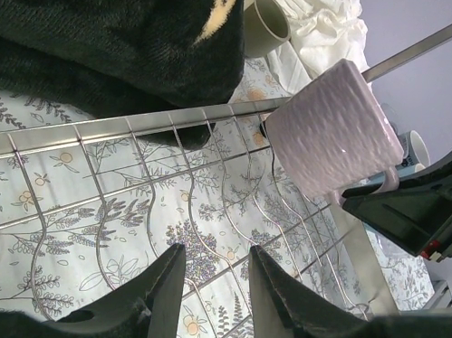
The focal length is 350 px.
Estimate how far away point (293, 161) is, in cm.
31.0
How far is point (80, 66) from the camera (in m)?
0.230
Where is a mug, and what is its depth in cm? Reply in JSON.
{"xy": [332, 138], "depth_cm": 28.3}
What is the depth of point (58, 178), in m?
0.249
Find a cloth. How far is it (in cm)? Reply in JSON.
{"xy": [111, 52], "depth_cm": 20.8}
